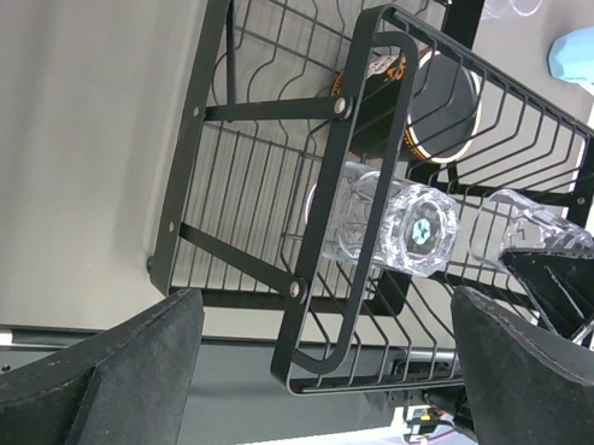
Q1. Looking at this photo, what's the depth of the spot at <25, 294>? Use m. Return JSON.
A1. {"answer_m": 0.39}

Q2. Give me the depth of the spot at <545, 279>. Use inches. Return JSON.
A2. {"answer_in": 12}

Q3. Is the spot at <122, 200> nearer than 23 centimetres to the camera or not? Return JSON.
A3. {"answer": false}

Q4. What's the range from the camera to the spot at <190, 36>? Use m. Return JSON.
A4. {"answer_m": 0.43}

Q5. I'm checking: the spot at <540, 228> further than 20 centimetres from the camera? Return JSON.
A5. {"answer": true}

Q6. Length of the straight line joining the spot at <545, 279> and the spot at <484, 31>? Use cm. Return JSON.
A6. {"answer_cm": 45}

